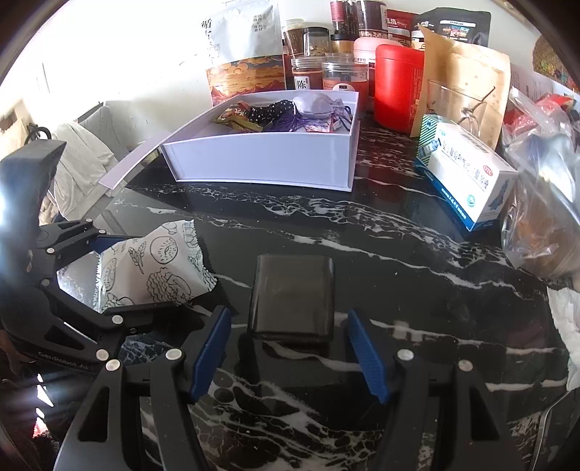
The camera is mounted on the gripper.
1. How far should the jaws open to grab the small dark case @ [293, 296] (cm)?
around 4.1 centimetres
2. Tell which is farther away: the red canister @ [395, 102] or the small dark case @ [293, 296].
the red canister
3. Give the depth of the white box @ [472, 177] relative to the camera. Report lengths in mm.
around 142 millimetres
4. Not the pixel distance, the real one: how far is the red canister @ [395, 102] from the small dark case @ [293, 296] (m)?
around 0.341 metres
